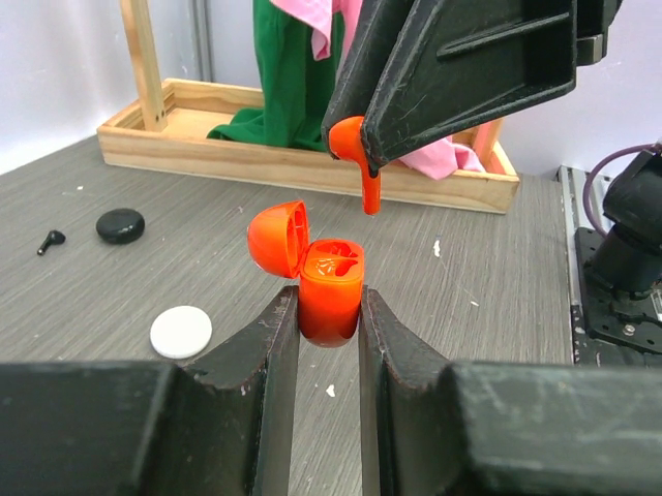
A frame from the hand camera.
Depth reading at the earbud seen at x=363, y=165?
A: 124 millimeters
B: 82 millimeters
A
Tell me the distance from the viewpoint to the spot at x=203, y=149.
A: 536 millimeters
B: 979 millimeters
A
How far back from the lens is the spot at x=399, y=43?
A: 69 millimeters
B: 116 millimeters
B
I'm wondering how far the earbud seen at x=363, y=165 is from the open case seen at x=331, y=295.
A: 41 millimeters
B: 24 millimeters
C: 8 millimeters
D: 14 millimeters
A
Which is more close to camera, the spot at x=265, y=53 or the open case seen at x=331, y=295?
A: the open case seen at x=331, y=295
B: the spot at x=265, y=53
A
